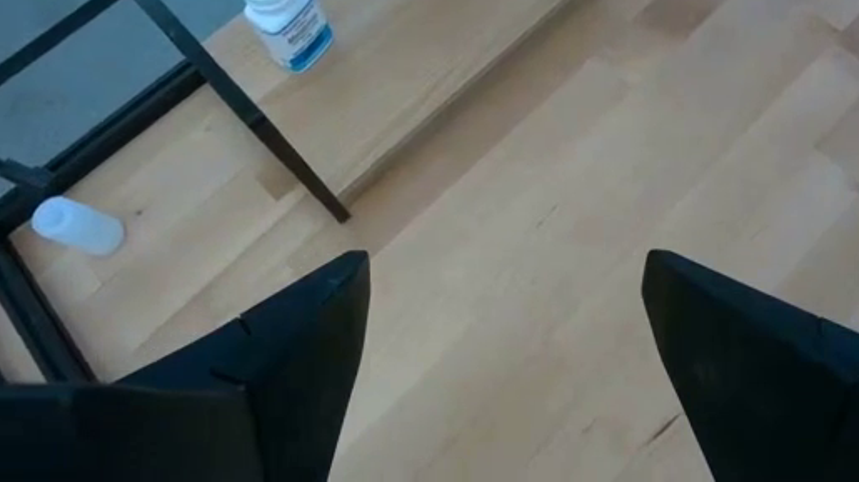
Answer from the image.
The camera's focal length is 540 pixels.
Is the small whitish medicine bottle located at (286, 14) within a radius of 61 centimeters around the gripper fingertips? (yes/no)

Yes.

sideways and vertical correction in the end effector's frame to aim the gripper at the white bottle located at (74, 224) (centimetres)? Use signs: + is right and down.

-30, 11

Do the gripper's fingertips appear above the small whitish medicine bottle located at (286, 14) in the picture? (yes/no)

No.

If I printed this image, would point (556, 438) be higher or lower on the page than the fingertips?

Lower.

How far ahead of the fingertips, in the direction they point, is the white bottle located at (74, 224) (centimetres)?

28

